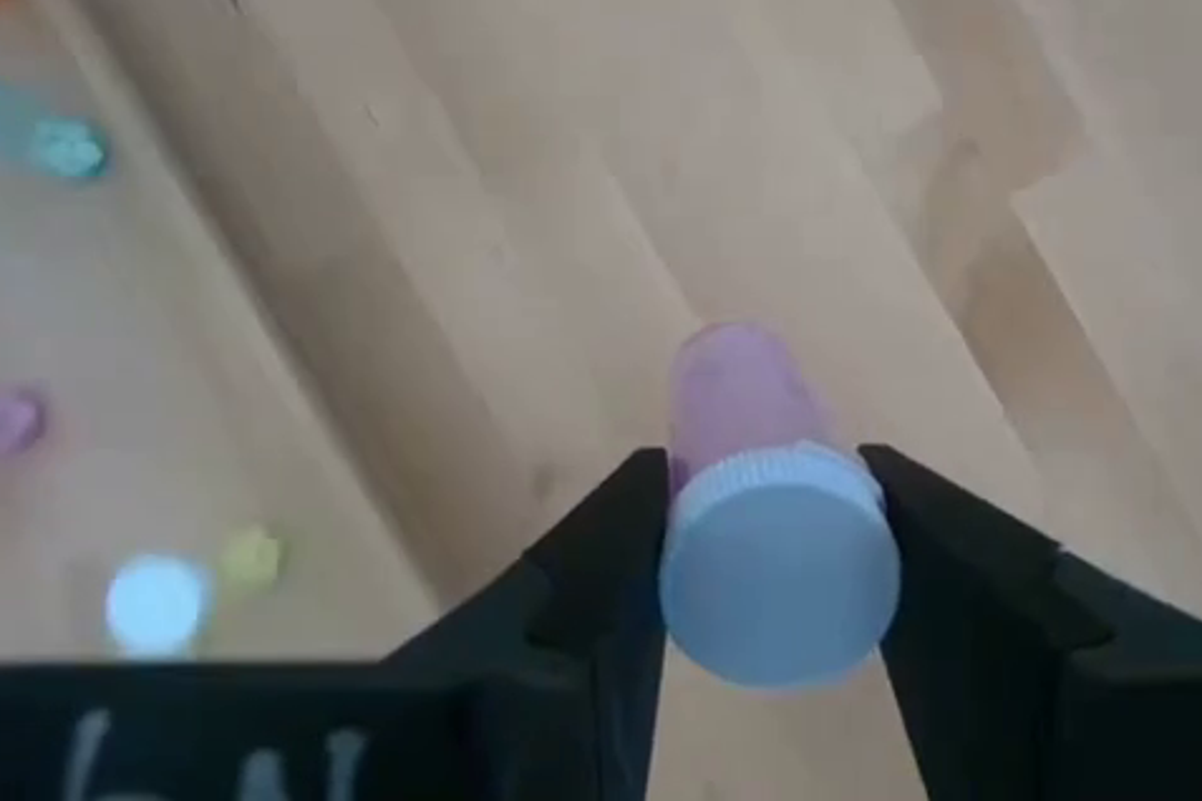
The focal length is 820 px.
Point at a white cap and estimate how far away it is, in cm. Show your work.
Location: (777, 578)
Endpoints: (779, 449), (779, 686)
Apparent span = 686 - 449 = 237 px
Real span ≈ 2.6 cm
Distance = focal length * real span / apparent span = 820 * 2.6 / 237 = 9.0 cm
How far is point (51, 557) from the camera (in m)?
0.29
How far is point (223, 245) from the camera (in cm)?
29.4
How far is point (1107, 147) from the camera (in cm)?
35.2
